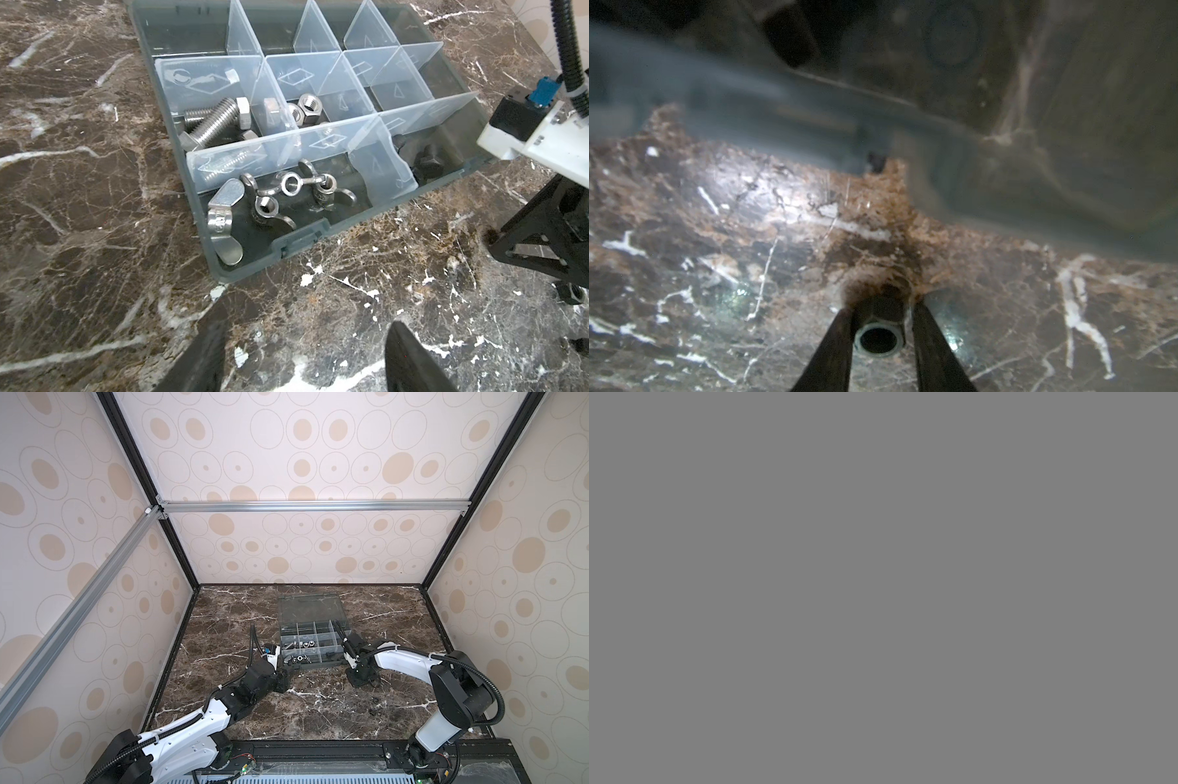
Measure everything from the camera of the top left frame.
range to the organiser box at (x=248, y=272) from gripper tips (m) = 0.06
